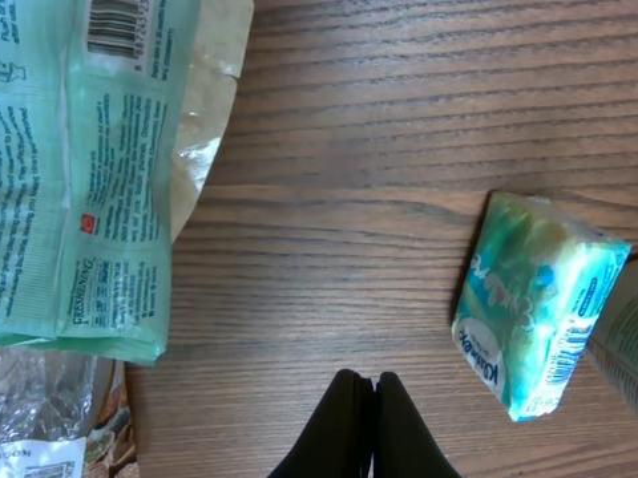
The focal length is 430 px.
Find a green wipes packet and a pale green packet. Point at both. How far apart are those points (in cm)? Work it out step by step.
Green wipes packet: pixel (548, 260), depth ≈ 14.4 cm
Pale green packet: pixel (64, 71), depth ≈ 11.2 cm
Difference across the image ≈ 14.9 cm
Depth difference = 14.4 - 11.2 = 3.2 cm
Distance = √(difference across the image² + depth difference²) = √(14.9² + 3.2²) = 15.2 cm
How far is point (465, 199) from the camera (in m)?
0.179
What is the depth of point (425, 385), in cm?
22.1
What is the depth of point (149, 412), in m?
0.202
